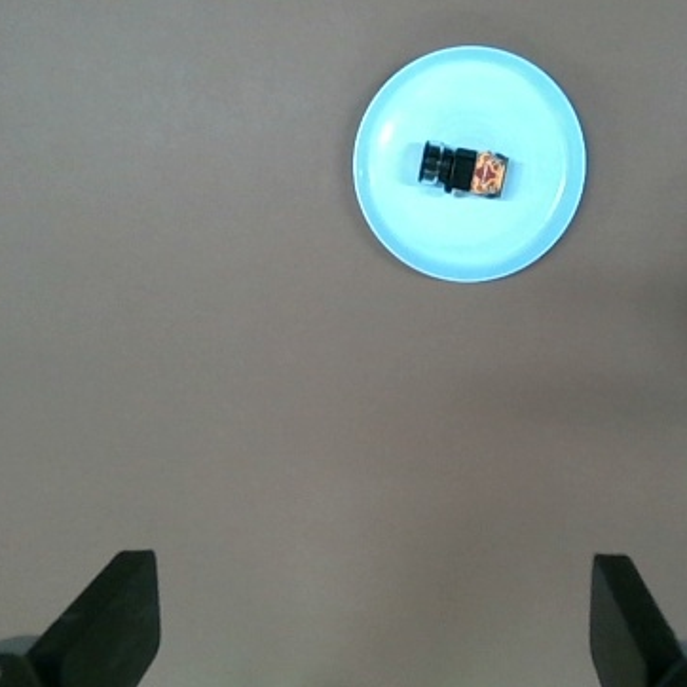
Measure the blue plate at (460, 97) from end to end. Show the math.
True span ≈ 18.4 cm
Endpoints: (469, 48), (469, 281)
Span in the image = 281 - 48 = 233 px
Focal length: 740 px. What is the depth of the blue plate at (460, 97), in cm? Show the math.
Distance = focal length × true span / span in the image = 740 × 18.4 / 233 = 58.4 cm
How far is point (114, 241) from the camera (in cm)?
62.1
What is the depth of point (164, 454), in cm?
65.6
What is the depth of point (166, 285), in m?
0.628
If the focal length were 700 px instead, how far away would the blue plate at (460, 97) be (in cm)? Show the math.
Distance = focal length × true span / span in the image = 700 × 18.4 / 233 = 55.3 cm
